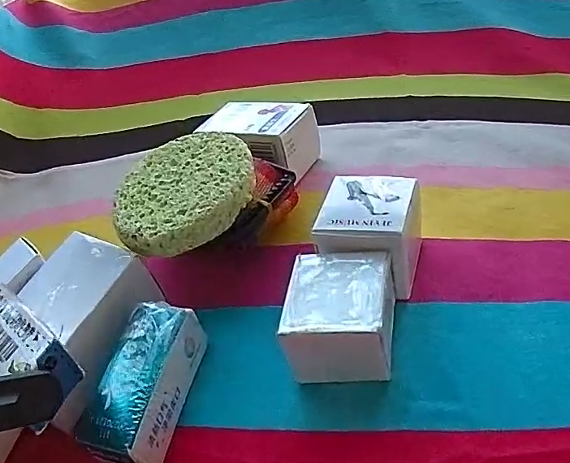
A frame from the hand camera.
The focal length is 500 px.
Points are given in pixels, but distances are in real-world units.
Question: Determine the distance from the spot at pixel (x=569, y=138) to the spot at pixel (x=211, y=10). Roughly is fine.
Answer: Approximately 39 centimetres.

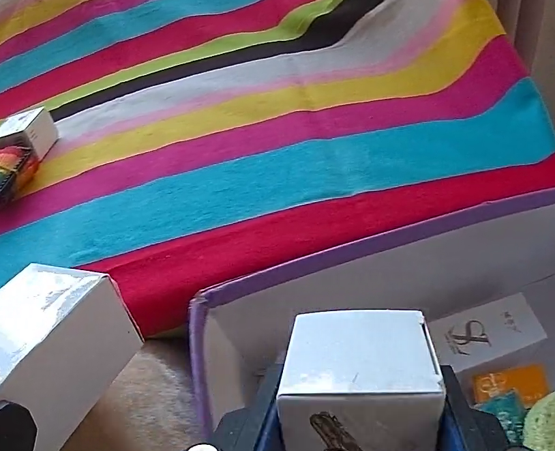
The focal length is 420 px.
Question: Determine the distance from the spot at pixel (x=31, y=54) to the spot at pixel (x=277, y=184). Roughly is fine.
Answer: Approximately 52 centimetres.

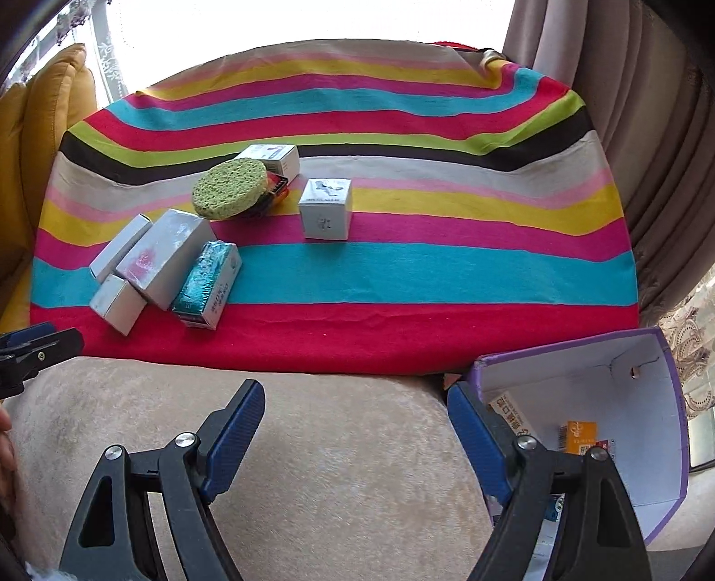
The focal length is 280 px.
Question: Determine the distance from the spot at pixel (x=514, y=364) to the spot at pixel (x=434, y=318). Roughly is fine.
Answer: Approximately 8 centimetres.

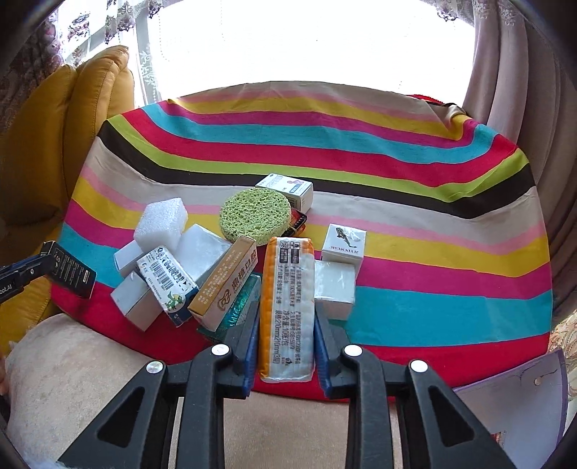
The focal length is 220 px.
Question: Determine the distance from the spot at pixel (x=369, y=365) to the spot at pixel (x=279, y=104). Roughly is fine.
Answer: Approximately 55 centimetres.

